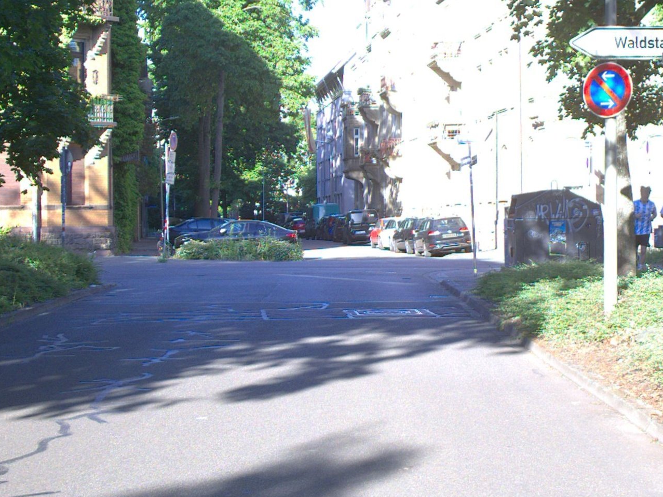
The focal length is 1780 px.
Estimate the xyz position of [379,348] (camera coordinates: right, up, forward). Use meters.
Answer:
(0.56, -1.15, 20.56)

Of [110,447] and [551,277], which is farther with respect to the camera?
[551,277]

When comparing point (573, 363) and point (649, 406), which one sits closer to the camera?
point (649, 406)

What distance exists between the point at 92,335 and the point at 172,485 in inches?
519

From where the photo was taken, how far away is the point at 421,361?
19023mm

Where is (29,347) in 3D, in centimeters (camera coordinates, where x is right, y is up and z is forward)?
(-364, -118, 2150)

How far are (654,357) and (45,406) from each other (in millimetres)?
5274

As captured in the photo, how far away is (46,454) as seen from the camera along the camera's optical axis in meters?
11.6

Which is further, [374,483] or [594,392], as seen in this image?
[594,392]

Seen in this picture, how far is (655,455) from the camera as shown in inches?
454

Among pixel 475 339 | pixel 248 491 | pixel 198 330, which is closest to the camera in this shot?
pixel 248 491

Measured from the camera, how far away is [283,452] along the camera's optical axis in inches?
456

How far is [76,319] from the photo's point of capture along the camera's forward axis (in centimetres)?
2663

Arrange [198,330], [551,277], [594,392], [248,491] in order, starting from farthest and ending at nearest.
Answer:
[551,277] > [198,330] > [594,392] > [248,491]

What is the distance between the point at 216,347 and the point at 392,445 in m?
8.84

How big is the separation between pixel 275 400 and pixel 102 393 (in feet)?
5.64

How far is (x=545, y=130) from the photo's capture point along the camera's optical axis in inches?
2506

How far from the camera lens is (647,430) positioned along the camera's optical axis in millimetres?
12959

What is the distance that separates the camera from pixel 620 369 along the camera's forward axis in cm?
1648

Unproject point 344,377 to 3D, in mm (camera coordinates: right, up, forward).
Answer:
(126, -1223, 16999)

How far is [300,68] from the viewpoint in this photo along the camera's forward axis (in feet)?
260

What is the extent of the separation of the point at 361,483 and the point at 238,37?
6858 centimetres

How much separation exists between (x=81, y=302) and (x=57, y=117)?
365 centimetres
